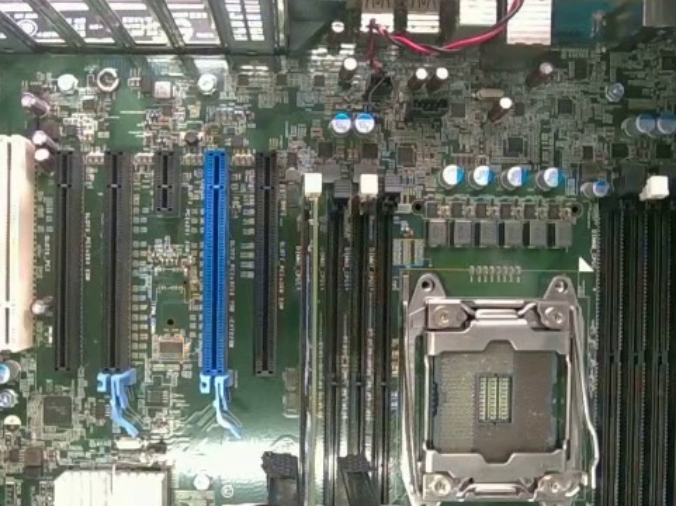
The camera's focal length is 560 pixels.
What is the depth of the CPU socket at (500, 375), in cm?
23.1
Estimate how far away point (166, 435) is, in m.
0.23
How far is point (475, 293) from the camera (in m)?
0.23
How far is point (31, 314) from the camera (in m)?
0.23
